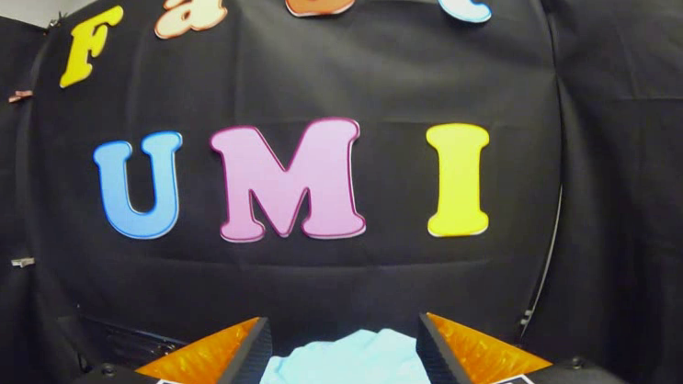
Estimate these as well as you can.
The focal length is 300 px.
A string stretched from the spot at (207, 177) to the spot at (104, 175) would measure 369 mm.
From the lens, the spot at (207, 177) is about 680 mm away.
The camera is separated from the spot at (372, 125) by 657 mm.
